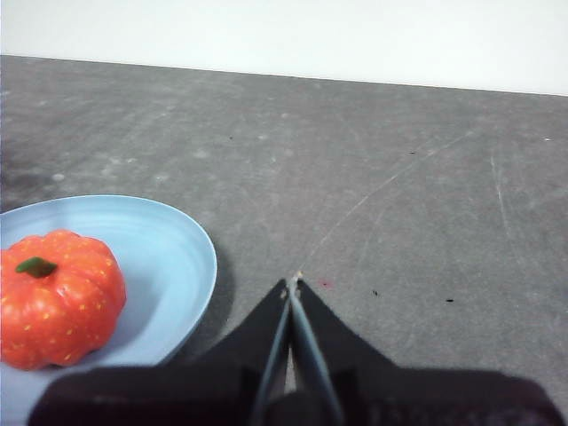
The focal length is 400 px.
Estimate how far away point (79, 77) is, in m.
0.673
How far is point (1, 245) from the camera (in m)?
0.300
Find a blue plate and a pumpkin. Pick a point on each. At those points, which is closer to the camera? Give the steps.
Blue plate: at (182, 256), depth ~ 30.3 cm
Pumpkin: at (59, 297), depth ~ 20.3 cm
Depths: 20.3 < 30.3
Closer: pumpkin
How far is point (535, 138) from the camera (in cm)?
53.5
